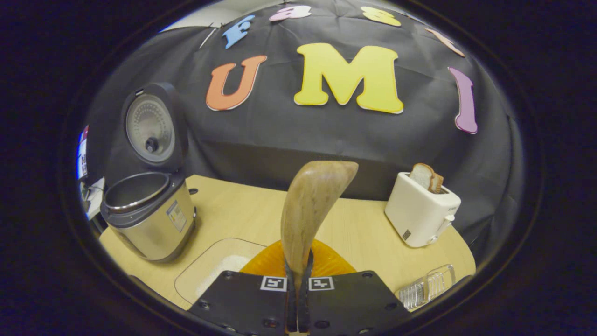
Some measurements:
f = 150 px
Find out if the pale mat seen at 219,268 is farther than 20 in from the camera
No
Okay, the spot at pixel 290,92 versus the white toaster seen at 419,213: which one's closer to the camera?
The white toaster seen at 419,213
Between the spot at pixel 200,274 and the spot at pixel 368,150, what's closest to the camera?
The spot at pixel 200,274
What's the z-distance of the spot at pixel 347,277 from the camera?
Around 2.7 in
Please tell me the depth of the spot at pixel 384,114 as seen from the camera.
Around 14.9 in
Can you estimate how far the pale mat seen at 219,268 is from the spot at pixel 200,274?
Around 1.7 in
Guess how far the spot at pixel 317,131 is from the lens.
Around 18.8 in
